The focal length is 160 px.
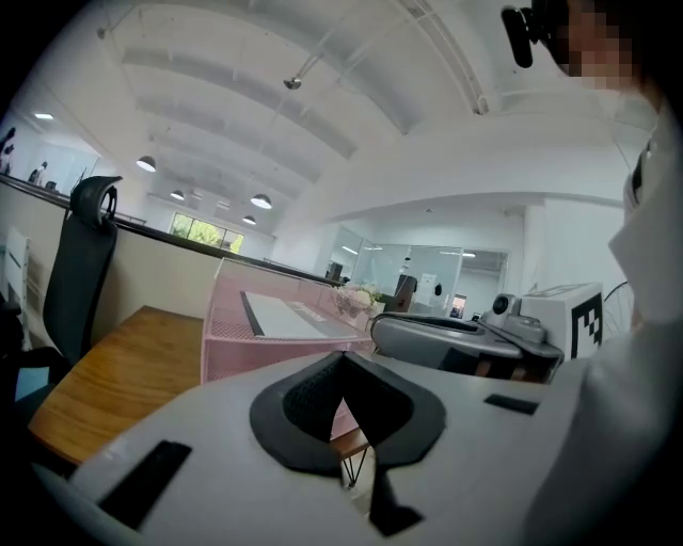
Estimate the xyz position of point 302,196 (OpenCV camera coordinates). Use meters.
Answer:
(-1.239, -2.348, 4.595)

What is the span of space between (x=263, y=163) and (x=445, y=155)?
13.501 feet

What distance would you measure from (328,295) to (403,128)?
285.4cm

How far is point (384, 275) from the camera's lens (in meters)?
4.183

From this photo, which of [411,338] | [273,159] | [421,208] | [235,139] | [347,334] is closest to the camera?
[411,338]

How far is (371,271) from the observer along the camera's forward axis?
14.852 feet

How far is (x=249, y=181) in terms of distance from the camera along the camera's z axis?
4.150 meters

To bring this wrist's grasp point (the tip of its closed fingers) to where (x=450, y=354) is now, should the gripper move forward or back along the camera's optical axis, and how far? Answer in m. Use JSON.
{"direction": "back", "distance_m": 0.029}

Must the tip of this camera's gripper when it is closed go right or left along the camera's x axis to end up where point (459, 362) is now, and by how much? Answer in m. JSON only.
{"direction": "right", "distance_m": 0.062}

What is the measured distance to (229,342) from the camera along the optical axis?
11.5 centimetres

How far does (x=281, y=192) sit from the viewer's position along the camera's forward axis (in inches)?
184.04

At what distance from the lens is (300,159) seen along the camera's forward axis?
10.957 feet

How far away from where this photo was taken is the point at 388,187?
205.0cm

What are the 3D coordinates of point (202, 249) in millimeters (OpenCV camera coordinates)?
(-576, -99, 535)

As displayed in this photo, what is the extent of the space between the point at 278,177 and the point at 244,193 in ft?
5.257

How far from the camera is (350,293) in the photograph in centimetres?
59.6

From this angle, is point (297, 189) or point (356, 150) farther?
point (297, 189)

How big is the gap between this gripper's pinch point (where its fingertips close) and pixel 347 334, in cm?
12.8

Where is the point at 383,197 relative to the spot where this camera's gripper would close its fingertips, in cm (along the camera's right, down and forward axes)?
(55.6, -110.5, 198.1)

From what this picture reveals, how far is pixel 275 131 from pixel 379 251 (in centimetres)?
383.4

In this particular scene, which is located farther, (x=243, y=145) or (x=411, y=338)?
(x=243, y=145)

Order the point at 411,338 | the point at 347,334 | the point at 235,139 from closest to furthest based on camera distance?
the point at 411,338 < the point at 347,334 < the point at 235,139

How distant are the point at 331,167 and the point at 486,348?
4.344m

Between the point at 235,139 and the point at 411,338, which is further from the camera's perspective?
the point at 235,139

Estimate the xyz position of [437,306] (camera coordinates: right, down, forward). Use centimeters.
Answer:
(191.8, 68.5, 299.5)

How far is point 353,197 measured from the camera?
2.622 meters

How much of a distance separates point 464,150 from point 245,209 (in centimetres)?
608.5
